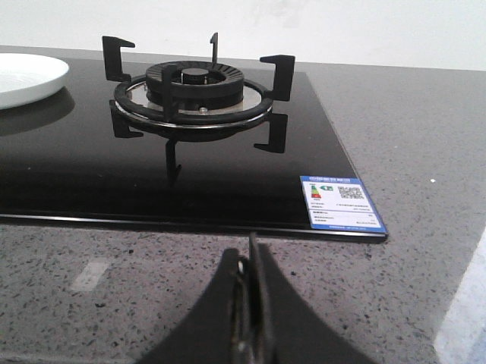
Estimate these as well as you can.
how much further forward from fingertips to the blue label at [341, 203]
134 mm forward.
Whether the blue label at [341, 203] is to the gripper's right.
yes
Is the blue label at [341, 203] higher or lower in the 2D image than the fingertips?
Higher.
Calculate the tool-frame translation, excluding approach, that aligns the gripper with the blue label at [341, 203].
65 mm right, then 38 mm down.
